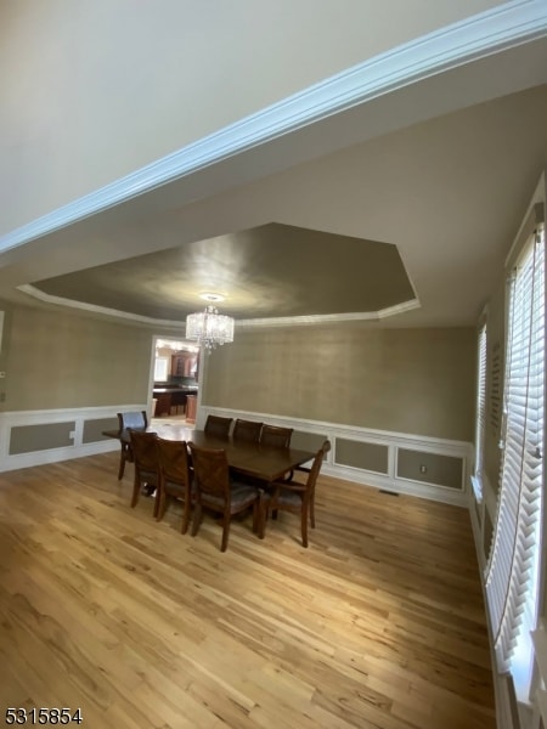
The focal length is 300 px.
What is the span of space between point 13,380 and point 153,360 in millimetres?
2189

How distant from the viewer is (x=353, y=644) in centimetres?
175

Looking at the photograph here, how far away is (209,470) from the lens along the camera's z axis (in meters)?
2.56

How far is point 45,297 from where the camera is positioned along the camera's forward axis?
3904 mm

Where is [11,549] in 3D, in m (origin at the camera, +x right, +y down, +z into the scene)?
(-2.10, 1.49, 2.41)

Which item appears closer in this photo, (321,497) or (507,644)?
(507,644)

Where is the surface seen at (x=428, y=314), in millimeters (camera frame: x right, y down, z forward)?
(1704, -554, 3309)

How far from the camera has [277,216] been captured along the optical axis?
1.46 metres

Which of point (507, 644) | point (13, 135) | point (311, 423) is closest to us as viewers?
point (507, 644)

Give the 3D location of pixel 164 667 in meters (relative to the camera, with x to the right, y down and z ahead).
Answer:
(-0.56, 1.55, 1.54)

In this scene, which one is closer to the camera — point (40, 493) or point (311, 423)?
point (40, 493)

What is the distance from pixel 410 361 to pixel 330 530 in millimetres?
2484

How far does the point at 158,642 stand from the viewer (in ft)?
5.51

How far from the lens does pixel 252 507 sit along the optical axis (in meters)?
3.27

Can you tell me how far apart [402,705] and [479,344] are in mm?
3208

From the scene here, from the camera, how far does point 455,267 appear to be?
1.97 m

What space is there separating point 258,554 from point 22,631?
154 cm

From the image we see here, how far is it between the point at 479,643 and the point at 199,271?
3294 mm

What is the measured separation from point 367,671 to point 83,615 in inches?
65.8

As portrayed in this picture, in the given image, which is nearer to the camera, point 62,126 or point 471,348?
point 62,126

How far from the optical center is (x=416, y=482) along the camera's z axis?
13.3 feet

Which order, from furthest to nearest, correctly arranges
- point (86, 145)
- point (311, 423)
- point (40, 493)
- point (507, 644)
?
point (311, 423), point (40, 493), point (86, 145), point (507, 644)

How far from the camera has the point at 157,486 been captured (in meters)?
3.04
